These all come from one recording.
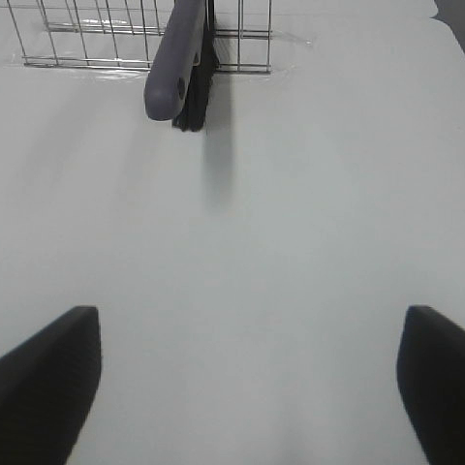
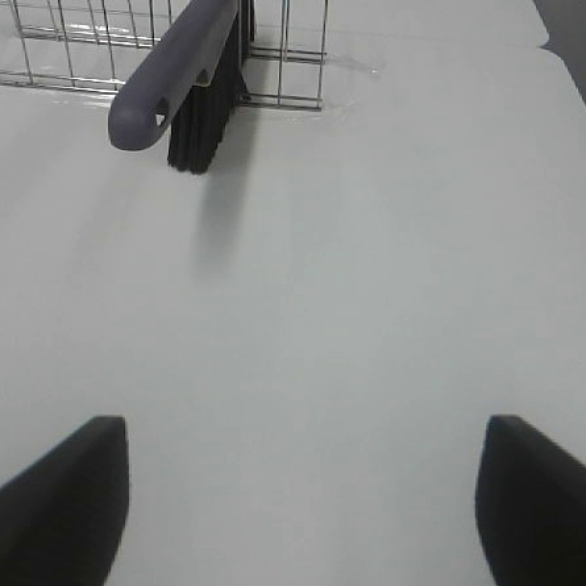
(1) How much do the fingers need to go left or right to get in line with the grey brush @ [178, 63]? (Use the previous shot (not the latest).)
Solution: 4.9 cm left
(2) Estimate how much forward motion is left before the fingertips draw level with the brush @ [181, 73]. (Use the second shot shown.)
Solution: approximately 30.3 cm
